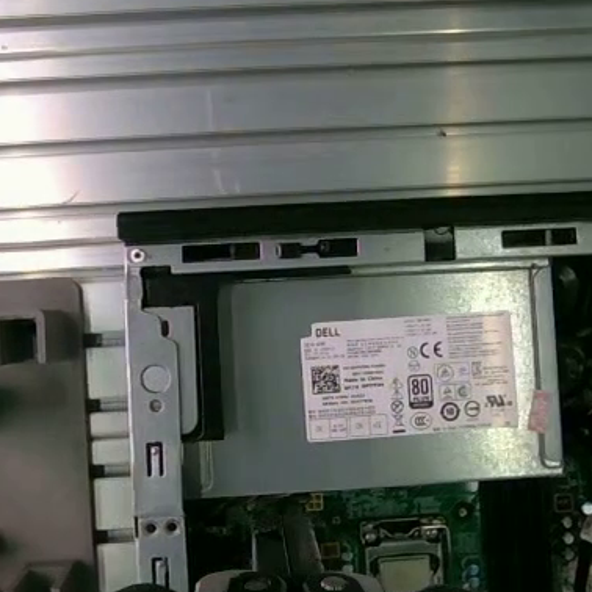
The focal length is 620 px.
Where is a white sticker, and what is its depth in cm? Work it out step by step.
Pixel: (414, 375)
Edges: (302, 383), (512, 367)
Span in pixels = sqrt((512 - 302)^2 + (383 - 367)^2) = 211 px
Physical span: about 7.6 cm
Depth = focal length * physical span / span in pixels = 620 * 7.6 / 211 = 22.3 cm
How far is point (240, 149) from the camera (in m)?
0.383
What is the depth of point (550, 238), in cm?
21.6
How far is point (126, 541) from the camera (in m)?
0.373
